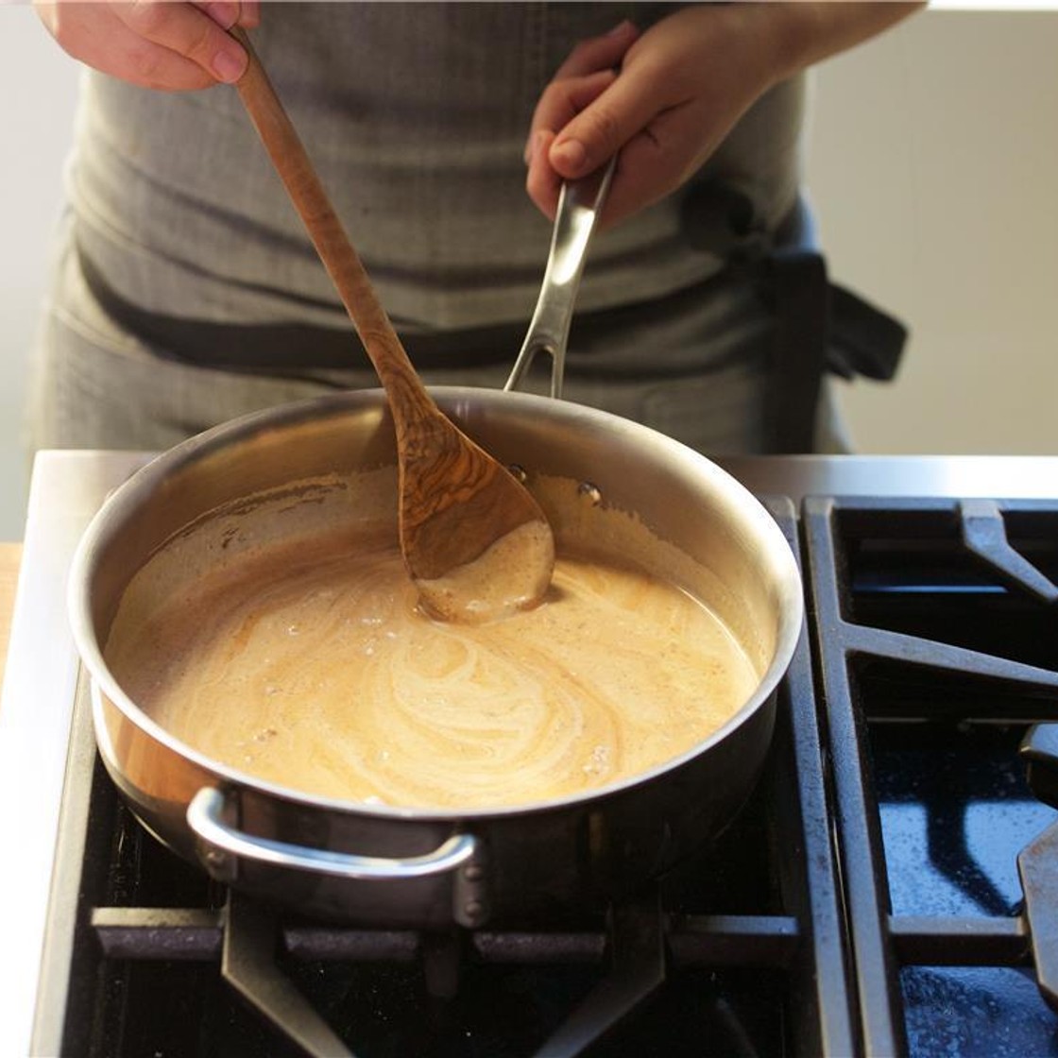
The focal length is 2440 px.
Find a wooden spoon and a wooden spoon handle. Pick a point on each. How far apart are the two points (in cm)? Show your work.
Wooden spoon: at (435, 459), depth ≈ 102.0 cm
Wooden spoon handle: at (331, 243), depth ≈ 99.7 cm
Gap in the image plane ≈ 9.8 cm
Depth gap = 102.0 − 99.7 = 2.3 cm
Total distance = √(gap in the image plane² + depth gap²) = √(9.8² + 2.3²) = 10.1 cm
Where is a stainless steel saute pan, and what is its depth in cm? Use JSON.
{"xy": [448, 842], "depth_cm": 82.0}
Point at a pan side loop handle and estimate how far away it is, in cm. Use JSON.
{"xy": [311, 859], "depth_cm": 81.2}
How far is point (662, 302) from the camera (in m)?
1.301
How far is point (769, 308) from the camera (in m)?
1.324
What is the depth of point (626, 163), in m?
1.139
